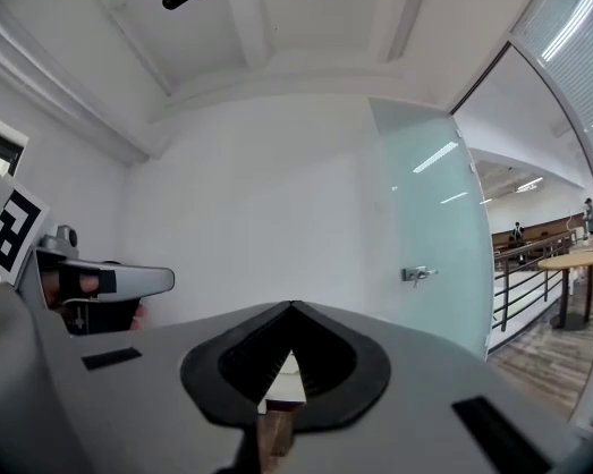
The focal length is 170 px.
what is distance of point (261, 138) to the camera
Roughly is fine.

~115 centimetres.

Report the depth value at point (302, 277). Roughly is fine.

~104 centimetres.

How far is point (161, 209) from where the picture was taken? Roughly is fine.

~114 centimetres.

